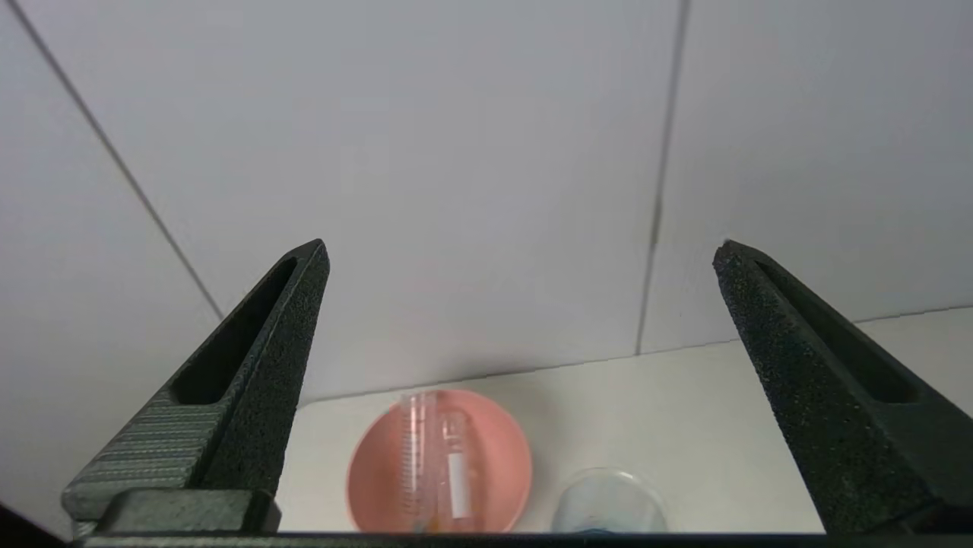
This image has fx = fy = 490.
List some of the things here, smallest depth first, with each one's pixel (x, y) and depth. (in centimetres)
clear glass cup: [602, 500]; 37.4 cm
clear tube with white label: [455, 507]; 40.2 cm
pink plate: [499, 457]; 44.4 cm
clear plastic tube: [421, 453]; 45.4 cm

